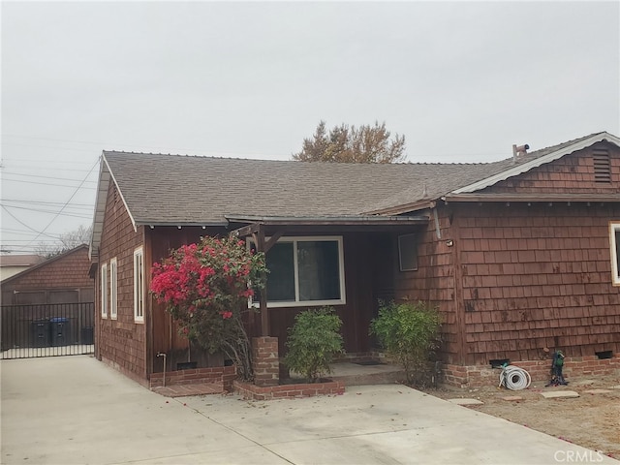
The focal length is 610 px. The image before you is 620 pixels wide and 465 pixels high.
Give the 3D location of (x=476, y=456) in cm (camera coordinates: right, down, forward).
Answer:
(155, 210, 570)

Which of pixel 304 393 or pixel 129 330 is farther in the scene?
pixel 129 330

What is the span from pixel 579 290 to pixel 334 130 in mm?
25355

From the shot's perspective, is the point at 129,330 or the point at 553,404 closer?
the point at 553,404

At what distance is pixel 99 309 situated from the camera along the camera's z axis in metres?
17.4

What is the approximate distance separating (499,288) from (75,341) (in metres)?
20.1

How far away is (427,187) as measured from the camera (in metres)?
11.1

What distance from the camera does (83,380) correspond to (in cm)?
1257

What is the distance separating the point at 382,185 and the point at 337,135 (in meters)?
19.8

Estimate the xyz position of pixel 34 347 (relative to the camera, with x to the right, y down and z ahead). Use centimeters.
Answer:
(-1082, 450, 2392)

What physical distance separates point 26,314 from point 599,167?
73.9 ft

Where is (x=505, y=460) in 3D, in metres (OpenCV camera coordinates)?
(1.78, 2.08, 5.55)

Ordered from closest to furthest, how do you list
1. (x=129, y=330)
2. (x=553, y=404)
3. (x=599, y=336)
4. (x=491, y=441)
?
(x=491, y=441)
(x=553, y=404)
(x=599, y=336)
(x=129, y=330)

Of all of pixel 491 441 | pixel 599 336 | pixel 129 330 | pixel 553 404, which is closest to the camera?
pixel 491 441

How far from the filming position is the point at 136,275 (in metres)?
11.8

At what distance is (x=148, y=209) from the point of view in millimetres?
10711

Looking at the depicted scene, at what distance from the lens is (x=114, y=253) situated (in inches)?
570

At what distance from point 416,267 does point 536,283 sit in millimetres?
1940

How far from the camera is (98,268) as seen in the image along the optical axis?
17.8 metres

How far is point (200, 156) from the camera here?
15.1 meters

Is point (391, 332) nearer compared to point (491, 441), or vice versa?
point (491, 441)

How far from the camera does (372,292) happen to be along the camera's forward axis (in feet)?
39.0

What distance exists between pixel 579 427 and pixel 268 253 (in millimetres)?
6111
